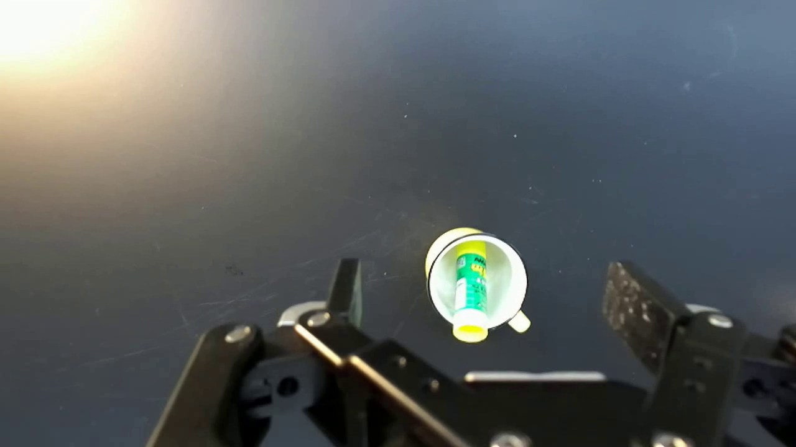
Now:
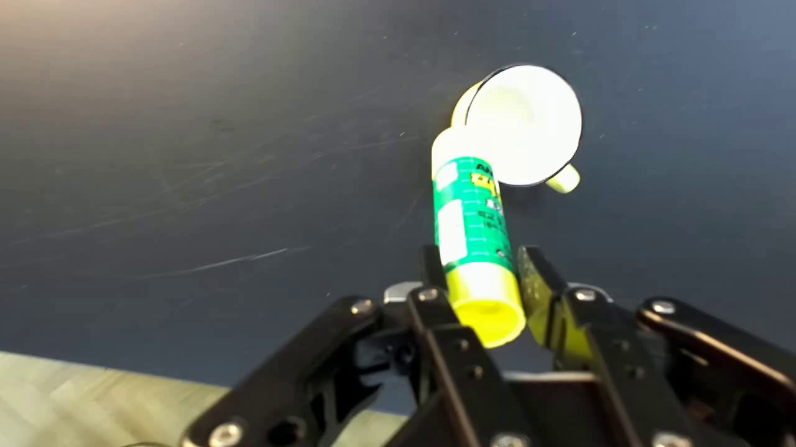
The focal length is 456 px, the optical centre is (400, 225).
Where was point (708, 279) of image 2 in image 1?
hidden
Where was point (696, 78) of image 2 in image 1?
[639, 221]
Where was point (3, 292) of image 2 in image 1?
[45, 411]
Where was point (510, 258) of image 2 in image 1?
moved
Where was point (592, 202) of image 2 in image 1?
[556, 327]
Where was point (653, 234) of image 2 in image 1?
[615, 355]
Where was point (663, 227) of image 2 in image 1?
[623, 348]
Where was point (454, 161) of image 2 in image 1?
hidden
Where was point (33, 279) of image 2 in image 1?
[71, 400]
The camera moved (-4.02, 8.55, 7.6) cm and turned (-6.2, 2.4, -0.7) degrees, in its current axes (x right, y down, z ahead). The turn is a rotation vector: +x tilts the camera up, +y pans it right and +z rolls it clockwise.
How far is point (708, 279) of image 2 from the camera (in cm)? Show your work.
Same point in image 1: hidden, so can't triangulate
Depth: about 49.8 cm
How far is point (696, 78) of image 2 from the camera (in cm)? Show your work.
Same point in image 1: (639, 221)
Lens distortion: small
Corrected for the turn = (639, 221) rotated by (6.2, -2.4, 0.7) degrees = (617, 175)
Disparity in y = 175 - 78 = 97 px
Pixels from centre = 175 - 225 = -50 px
Depth = (focal length * move down - pixels from centre * move ahead) / disparity = (456 * 8.55 - (-50) * 7.6) / 97 = (3898.8 - (-380)) / 97 = 4278.8 / 97 = 44.1 cm
